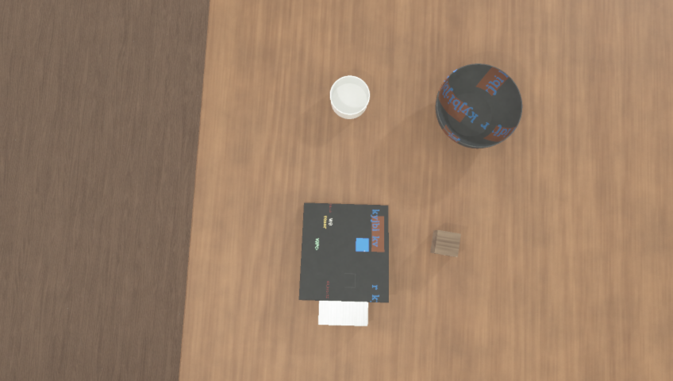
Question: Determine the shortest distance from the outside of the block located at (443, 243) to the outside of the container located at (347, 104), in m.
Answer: ~0.182 m.

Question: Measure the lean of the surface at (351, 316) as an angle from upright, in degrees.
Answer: ~90°.

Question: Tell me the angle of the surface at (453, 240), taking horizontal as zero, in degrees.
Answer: ~0°.

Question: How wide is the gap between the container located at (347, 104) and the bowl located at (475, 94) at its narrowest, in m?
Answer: ~0.086 m.

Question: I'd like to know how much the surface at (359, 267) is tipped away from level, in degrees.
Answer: ~13°.

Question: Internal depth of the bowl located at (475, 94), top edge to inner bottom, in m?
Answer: ~0.048 m.

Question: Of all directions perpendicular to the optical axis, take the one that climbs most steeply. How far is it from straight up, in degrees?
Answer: ~84°.

